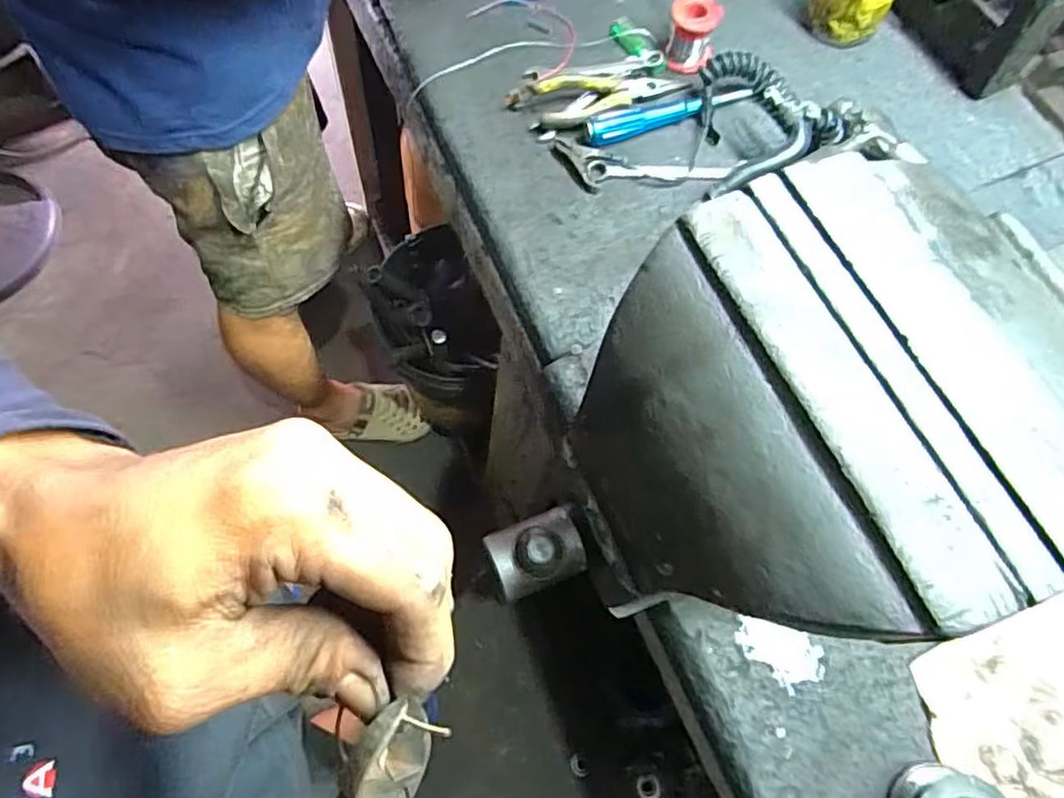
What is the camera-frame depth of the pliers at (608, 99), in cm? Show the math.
Edge pixels: (531, 126), (678, 77)
Actual size across the line of sight ≈ 15.8 cm
Size in pixels = √((678 − 531)² + (126 − 77)²) = 155 px
Focal length ≈ 650 px
Depth = focal length × actual size ÷ size in pixels = 650 × 15.8 ÷ 155 = 66.3 cm
